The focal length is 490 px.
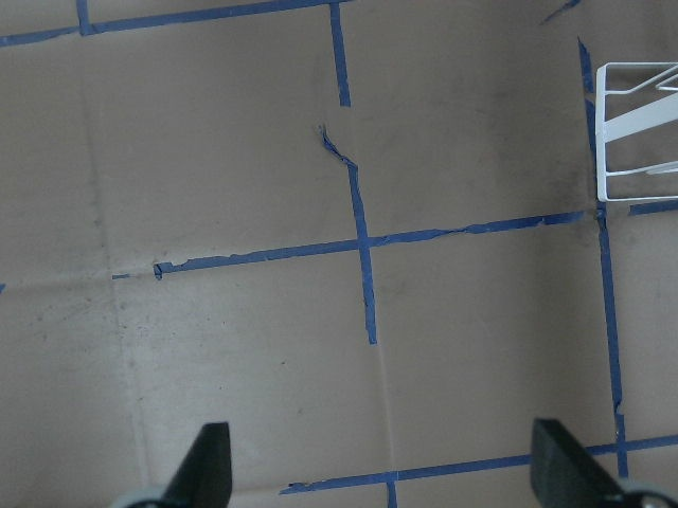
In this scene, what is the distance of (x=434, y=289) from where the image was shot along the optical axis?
48.5 centimetres

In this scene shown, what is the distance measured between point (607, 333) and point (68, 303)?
0.537 meters

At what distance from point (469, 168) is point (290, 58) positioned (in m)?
0.204

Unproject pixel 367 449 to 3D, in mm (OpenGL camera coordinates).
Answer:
(22, -200, -493)

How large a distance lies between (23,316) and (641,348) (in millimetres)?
616

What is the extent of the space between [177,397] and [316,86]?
336 millimetres

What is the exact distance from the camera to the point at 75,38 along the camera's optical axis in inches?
18.44

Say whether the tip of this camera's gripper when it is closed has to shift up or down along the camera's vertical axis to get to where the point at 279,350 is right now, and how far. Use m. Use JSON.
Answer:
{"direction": "down", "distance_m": 0.040}

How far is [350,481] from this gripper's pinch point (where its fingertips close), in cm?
37.7

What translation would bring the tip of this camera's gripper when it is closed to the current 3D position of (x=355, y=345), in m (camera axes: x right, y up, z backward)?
(-0.001, -0.034, -0.328)

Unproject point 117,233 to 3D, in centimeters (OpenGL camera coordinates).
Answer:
(-22.3, 1.7, -47.8)

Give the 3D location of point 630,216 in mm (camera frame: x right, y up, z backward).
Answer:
(282, 34, -483)

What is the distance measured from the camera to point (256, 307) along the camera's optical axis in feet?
1.588

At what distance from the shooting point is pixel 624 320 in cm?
48.9

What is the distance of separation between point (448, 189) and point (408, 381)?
195mm

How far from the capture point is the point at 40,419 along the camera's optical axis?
19.18 inches

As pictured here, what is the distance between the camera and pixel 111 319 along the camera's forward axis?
48.3 centimetres

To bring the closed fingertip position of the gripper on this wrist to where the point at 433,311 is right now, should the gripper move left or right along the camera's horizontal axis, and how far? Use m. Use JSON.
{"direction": "right", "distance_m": 0.077}

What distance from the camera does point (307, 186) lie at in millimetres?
478

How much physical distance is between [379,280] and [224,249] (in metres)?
0.156

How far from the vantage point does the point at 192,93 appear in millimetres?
472

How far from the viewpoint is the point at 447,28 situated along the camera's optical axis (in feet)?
1.548
